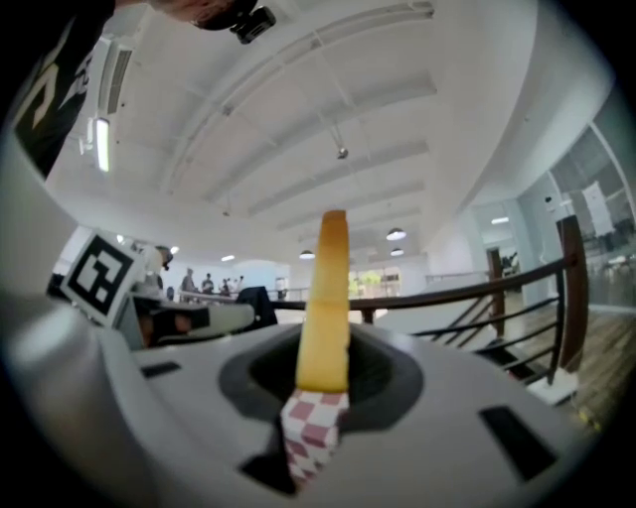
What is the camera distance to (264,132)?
2.137m

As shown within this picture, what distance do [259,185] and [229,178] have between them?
0.820 metres

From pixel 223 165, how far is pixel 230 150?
1.621 feet

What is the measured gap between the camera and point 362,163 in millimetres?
3098

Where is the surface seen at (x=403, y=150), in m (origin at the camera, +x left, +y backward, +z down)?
(-1.815, -2.638, -2.195)

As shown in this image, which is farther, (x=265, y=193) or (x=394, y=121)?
(x=265, y=193)

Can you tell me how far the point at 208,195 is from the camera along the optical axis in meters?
3.580

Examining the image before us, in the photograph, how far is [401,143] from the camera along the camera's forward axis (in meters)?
2.470

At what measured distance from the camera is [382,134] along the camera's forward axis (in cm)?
230.7

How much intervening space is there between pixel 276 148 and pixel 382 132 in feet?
6.636

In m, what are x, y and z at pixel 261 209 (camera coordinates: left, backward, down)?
(1.932, -4.673, -1.371)

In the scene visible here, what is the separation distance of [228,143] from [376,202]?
167.38 inches

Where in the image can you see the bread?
[326, 297]

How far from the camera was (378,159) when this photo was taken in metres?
2.925

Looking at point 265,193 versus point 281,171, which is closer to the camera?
point 281,171

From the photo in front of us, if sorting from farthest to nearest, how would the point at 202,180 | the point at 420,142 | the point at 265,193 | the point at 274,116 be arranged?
the point at 265,193 > the point at 202,180 > the point at 420,142 > the point at 274,116

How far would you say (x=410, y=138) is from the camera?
230.8cm

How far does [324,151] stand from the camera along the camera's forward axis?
110.64 inches
